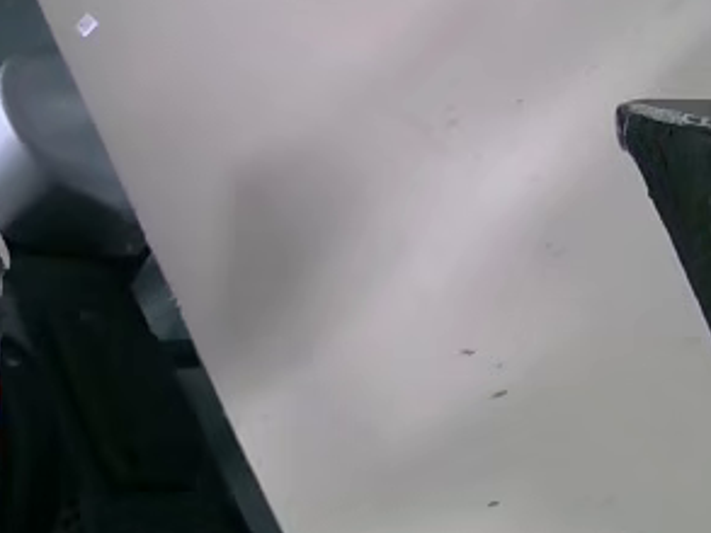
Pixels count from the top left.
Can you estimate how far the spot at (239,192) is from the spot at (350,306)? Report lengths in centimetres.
around 3.1 cm
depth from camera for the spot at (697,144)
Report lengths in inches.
around 3.7 in
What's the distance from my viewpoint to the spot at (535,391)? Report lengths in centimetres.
around 14.7 cm
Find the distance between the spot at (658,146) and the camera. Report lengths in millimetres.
around 103 mm
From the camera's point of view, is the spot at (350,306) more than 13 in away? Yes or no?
no
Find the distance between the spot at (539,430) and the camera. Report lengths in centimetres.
around 14.6 cm
